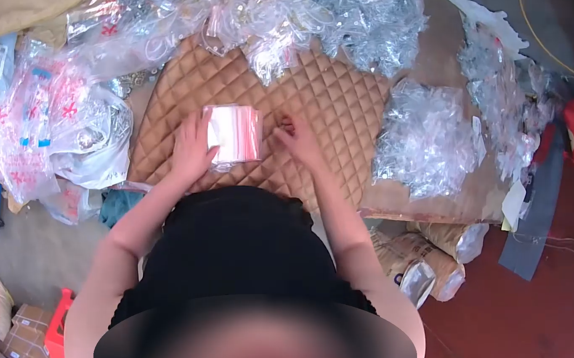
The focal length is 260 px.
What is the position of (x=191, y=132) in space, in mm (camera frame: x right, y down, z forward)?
(-194, -95, 498)

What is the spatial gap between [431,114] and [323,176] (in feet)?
1.493

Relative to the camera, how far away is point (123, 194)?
2.736 ft

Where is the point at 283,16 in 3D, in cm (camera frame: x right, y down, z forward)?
(0.3, -38.0, 52.2)

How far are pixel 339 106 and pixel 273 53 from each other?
9.13 inches

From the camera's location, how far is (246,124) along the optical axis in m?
0.582

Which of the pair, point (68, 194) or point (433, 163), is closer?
point (433, 163)

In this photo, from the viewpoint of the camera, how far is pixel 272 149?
64.4 cm

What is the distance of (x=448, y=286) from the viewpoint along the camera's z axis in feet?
4.441

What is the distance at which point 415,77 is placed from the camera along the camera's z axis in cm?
69.3

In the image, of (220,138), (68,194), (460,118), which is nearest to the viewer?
(220,138)

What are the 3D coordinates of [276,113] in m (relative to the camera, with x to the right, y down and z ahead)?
(-0.024, -0.161, 0.630)

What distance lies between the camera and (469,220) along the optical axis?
1.082 metres

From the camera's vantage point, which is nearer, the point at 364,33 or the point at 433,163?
the point at 364,33

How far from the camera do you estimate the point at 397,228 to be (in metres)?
1.761

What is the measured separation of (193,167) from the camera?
498 mm

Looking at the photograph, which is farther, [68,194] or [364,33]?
[68,194]

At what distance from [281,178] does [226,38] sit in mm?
371

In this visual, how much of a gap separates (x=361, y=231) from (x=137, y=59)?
1.941 ft

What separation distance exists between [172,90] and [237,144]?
7.91 inches

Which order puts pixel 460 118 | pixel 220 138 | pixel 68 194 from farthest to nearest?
pixel 68 194
pixel 460 118
pixel 220 138

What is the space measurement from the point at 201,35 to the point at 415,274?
5.441 ft

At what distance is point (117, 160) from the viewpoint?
0.496m
